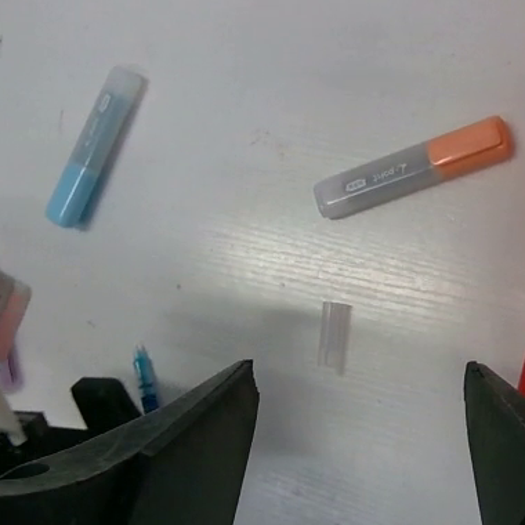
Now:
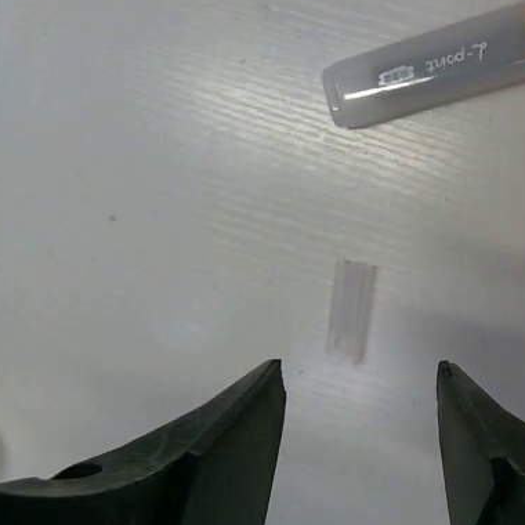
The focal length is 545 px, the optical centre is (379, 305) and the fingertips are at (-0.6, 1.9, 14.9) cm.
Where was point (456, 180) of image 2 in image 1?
[397, 246]
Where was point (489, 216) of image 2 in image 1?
[419, 267]
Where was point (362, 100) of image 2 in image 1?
[337, 203]
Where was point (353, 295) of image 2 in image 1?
[335, 326]
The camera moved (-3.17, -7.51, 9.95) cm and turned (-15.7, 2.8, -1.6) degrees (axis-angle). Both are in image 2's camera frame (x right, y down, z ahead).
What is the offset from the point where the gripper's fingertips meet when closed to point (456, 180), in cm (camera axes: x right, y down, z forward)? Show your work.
Match in image 1: (397, 246)
Lens distortion: small
Without the rotation = (397, 246) rotated by (15.7, -2.8, 1.6) degrees = (374, 86)
Shift in y = 86 - 180 = -94 px
Pixels from centre = 86 - 305 = -219 px
Depth = (focal length * move down - pixels from centre * move ahead) / shift = (545 * (-7.51) - (-219) * 9.95) / (-94) = (-4092.95 - (-2179.05)) / (-94) = -1913.9 / (-94) = 20.4 cm
Right of the camera = (x - centre x) * depth / focal length = (456 - 379) * 20.4 / 545 = 2.9 cm
Down from the camera = (y - centre y) * depth / focal length = (180 - 305) * 20.4 / 545 = -4.7 cm
From the fingertips = (right, down, depth) - fingertips = (2.9, -4.7, 20.4) - (-0.6, 1.9, 14.9) = (3.5, -6.6, 5.5) cm
Between the fingers? no
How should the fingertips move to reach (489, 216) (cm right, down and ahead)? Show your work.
Match in image 1: (419, 267)
Lens distortion: small
Without the rotation = (419, 267) rotated by (15.7, -2.8, 1.6) degrees = (397, 111)
Shift in y = 111 - 216 = -105 px
Pixels from centre = 111 - 305 = -194 px
Depth = (focal length * move down - pixels from centre * move ahead) / shift = (545 * (-7.51) - (-194) * 9.95) / (-105) = (-4092.95 - (-1930.3)) / (-105) = -2162.65 / (-105) = 20.6 cm
Right of the camera = (x - centre x) * depth / focal length = (489 - 379) * 20.6 / 545 = 4.2 cm
Down from the camera = (y - centre y) * depth / focal length = (216 - 305) * 20.6 / 545 = -3.4 cm
From the fingertips = (right, down, depth) - fingertips = (4.2, -3.4, 20.6) - (-0.6, 1.9, 14.9) = (4.8, -5.3, 5.7) cm
Between the fingers? no
